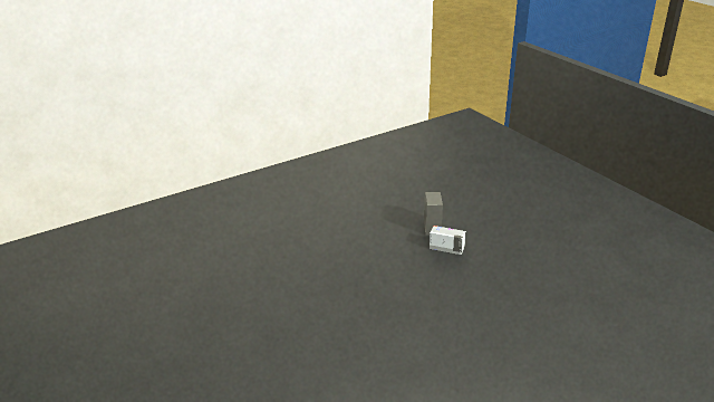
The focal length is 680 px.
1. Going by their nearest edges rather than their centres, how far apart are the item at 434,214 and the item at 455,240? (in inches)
0.8 inches
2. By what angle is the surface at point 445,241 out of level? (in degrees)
89°
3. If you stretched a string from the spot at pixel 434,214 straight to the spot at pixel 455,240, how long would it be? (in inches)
2.4 inches
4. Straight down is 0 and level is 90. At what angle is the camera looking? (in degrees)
59°
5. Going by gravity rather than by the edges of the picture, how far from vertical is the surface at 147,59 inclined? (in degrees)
0°
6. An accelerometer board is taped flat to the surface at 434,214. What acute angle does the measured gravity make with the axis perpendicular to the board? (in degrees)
90°
